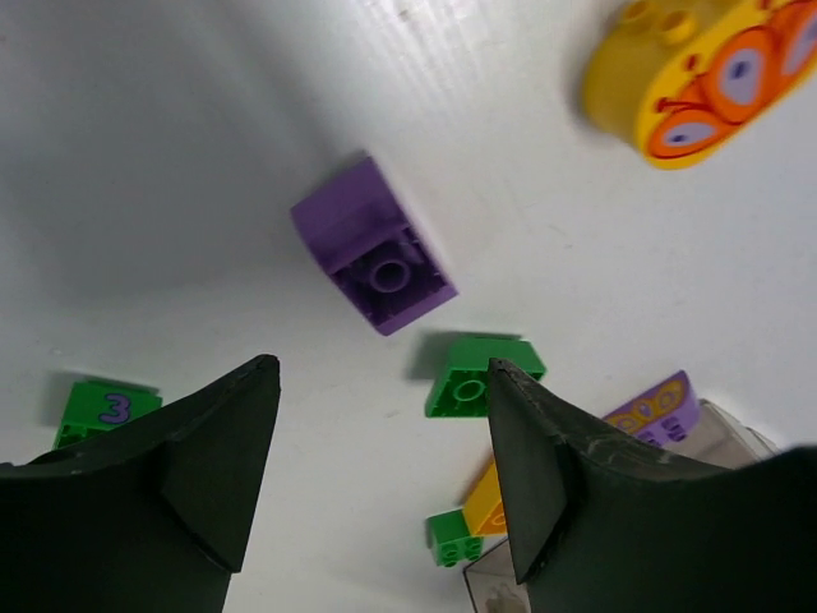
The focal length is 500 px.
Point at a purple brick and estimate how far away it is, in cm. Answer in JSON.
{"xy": [359, 235], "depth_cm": 15.5}
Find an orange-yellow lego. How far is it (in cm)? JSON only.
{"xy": [684, 70], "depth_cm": 13.4}
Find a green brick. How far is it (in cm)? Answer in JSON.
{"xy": [457, 395], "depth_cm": 21.7}
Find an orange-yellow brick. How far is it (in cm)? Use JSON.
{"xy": [483, 510], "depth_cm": 29.9}
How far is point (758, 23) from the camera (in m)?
0.130
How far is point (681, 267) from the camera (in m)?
0.231
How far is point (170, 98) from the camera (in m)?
0.136
